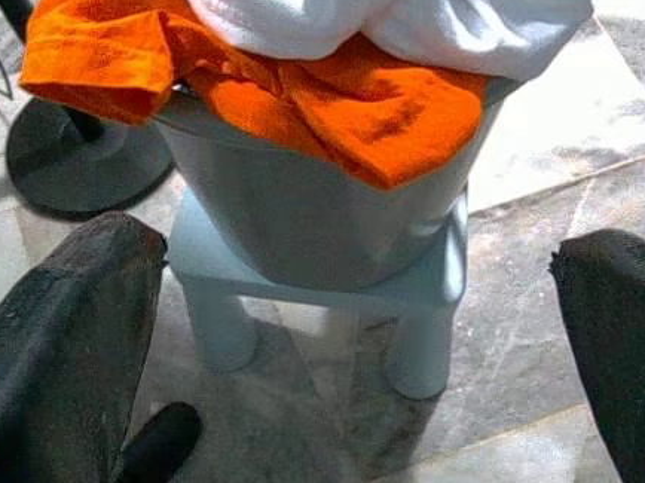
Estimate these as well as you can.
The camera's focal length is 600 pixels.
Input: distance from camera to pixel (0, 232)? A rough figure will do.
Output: ~100 cm
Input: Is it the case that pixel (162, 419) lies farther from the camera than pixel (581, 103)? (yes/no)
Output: no
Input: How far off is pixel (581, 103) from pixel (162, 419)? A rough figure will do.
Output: ~88 cm
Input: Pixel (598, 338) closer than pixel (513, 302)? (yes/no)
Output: yes
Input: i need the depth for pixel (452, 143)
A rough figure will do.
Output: ~29 cm
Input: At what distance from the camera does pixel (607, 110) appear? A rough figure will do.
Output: ~106 cm
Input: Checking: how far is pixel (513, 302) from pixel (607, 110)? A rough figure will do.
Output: ~41 cm
